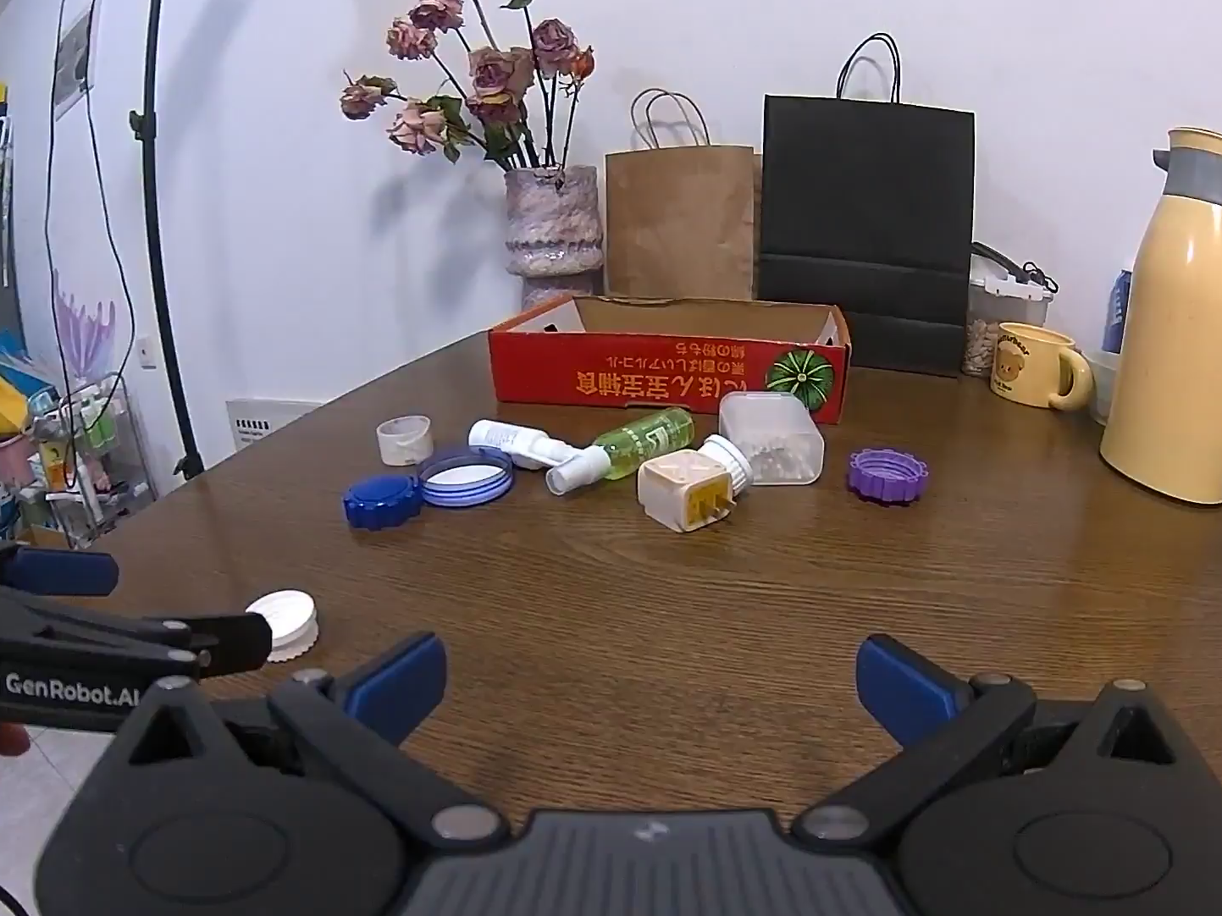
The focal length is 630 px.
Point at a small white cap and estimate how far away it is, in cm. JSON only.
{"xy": [588, 464], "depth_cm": 40.5}
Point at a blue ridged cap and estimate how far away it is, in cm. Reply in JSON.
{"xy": [390, 499], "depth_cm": 37.5}
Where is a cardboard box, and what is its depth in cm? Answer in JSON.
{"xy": [687, 353], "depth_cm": 53.3}
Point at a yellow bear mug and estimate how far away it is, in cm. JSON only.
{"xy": [1040, 369], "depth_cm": 58.4}
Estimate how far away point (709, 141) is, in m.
0.760
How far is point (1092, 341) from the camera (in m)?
0.719
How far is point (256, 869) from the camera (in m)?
0.041
